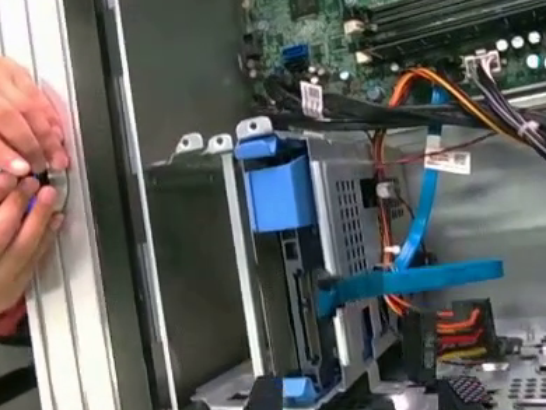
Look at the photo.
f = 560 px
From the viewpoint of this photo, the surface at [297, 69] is 37 cm away.
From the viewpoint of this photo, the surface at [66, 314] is 53 cm away.
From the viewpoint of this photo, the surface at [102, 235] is 26 cm away.
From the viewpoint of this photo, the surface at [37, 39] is 53 cm away.
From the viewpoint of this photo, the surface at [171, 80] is 30 cm away.
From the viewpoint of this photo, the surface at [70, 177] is 52 cm away.
